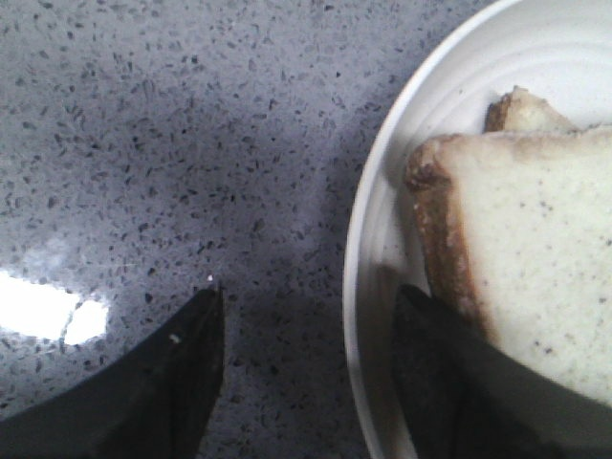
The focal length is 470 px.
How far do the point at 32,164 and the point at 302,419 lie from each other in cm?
10.2

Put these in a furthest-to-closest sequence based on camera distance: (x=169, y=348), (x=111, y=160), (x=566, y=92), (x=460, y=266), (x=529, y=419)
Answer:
(x=566, y=92)
(x=111, y=160)
(x=460, y=266)
(x=169, y=348)
(x=529, y=419)

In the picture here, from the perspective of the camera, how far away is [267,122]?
0.142 m

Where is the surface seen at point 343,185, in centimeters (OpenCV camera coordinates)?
(1.1, -0.7, 14.5)

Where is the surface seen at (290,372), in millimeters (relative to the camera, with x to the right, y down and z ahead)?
(-5, 48, 137)

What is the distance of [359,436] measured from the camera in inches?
5.53

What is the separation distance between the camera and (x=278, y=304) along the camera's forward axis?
5.43 inches

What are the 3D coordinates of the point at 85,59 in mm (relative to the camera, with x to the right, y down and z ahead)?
(-61, -41, 130)

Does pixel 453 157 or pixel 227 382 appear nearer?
pixel 453 157

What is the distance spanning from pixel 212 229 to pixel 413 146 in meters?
0.065

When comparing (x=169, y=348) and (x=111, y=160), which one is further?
(x=111, y=160)

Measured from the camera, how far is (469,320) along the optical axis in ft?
0.349

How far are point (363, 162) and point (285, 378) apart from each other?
6.9cm

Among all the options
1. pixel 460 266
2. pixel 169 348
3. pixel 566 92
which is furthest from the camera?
pixel 566 92

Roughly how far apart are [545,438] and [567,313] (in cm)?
5.7

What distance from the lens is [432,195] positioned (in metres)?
0.116

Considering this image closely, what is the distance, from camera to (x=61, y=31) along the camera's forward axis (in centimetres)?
12.9

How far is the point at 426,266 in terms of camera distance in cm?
12.2

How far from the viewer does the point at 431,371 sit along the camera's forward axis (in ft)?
0.303

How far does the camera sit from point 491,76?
15.2 cm

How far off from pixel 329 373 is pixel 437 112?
0.282 ft

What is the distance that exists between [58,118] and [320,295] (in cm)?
8.8

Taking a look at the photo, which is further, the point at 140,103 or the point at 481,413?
the point at 140,103
